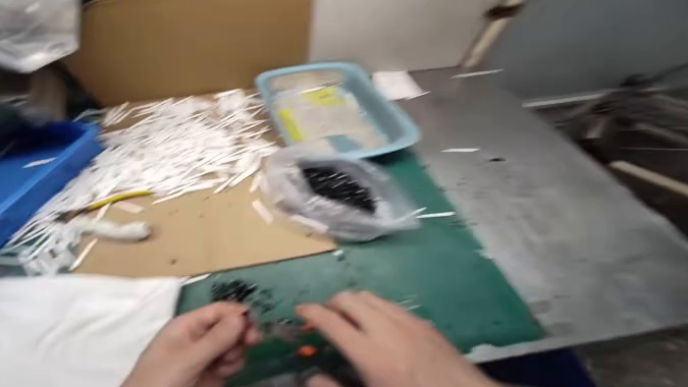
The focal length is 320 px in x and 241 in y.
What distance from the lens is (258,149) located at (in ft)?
1.79

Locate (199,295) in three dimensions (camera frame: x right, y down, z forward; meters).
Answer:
(-0.185, 0.169, 0.439)

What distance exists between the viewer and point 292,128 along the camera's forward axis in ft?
1.88

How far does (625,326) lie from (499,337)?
168 millimetres

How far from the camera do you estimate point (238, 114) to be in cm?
57.9

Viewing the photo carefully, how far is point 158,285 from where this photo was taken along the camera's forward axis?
42.3 centimetres

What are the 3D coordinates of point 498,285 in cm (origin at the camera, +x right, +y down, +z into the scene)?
(18.9, 14.5, 52.0)

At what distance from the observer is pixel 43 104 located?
0.38m

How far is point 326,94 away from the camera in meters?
0.64

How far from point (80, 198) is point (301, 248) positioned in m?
0.36

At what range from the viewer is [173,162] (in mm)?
508

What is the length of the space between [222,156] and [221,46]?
0.863 ft

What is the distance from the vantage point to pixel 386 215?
1.637 feet

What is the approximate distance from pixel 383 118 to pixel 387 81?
0.19 meters

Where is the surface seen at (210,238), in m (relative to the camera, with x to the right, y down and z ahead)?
(-0.190, 0.085, 0.469)

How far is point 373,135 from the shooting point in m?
0.60

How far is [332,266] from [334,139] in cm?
26.5

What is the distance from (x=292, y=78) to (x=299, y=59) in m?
0.06
